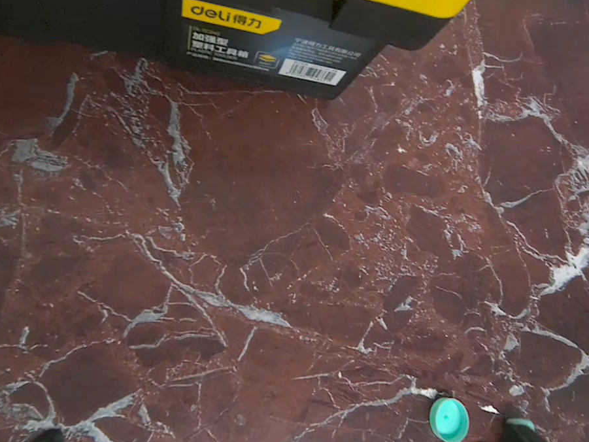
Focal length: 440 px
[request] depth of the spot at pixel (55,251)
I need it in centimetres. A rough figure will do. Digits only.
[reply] 26
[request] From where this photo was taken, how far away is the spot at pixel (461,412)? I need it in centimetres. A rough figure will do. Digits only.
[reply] 32
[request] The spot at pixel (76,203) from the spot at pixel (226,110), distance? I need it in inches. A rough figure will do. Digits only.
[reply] 5
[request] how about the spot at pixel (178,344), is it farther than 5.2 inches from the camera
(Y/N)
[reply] Y
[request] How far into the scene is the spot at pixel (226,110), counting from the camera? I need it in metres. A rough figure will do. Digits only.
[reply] 0.31
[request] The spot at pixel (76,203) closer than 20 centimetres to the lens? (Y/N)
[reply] N
